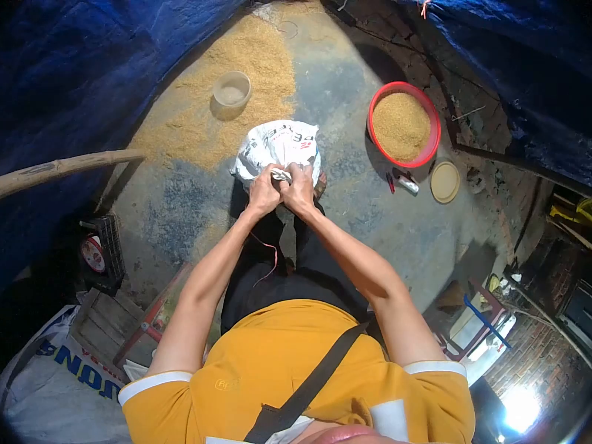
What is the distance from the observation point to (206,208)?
115.6cm

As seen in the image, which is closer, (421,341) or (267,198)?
(421,341)

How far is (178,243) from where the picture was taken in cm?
122.1

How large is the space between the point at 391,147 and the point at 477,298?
5.792 feet

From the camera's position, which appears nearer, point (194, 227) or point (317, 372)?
point (317, 372)

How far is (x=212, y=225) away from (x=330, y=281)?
0.885m

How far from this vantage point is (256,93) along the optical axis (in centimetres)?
97.5

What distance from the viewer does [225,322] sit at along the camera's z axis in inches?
16.54

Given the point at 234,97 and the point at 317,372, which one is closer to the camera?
the point at 317,372

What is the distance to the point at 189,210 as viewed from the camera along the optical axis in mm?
1151

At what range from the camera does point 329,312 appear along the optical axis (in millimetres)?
362

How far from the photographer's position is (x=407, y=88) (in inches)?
38.36

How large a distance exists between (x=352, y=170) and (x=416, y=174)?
416 mm

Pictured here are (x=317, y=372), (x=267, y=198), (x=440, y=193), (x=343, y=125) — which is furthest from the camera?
(x=440, y=193)

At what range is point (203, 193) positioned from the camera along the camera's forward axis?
113.0 centimetres

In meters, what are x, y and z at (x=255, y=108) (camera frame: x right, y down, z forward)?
(-0.198, -0.550, 0.996)

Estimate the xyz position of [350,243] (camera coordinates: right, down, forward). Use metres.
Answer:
(0.091, 0.036, 0.373)

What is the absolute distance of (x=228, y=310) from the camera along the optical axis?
1.472 feet

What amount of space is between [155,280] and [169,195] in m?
0.607

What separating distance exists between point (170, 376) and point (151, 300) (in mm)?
1414

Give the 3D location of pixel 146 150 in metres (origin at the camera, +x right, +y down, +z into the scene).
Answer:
(-0.815, -0.388, 1.005)

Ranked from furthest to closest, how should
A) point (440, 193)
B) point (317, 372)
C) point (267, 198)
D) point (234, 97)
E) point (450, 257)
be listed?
1. point (450, 257)
2. point (440, 193)
3. point (234, 97)
4. point (267, 198)
5. point (317, 372)

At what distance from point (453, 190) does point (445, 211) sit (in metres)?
0.161
